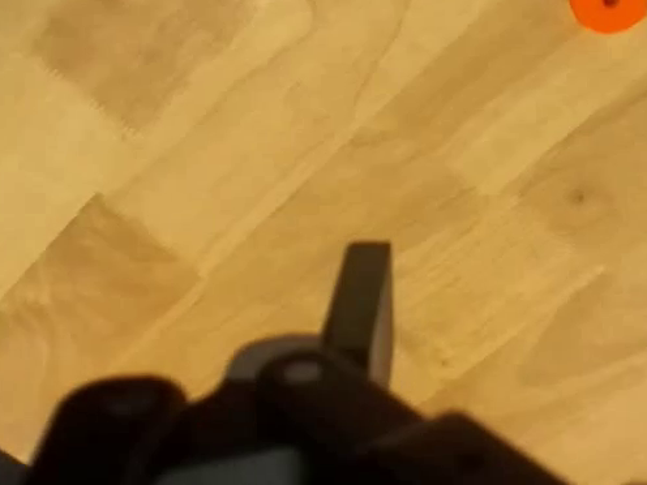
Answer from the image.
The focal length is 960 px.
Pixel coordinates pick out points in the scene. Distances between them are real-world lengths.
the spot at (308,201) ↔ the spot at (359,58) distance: 3.7 inches
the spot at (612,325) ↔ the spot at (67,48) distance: 13.0 inches
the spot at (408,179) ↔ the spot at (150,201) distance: 5.8 inches
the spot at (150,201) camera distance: 21.7 inches
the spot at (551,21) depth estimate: 17.3 inches
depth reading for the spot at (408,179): 20.0 inches
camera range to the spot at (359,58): 18.6 inches
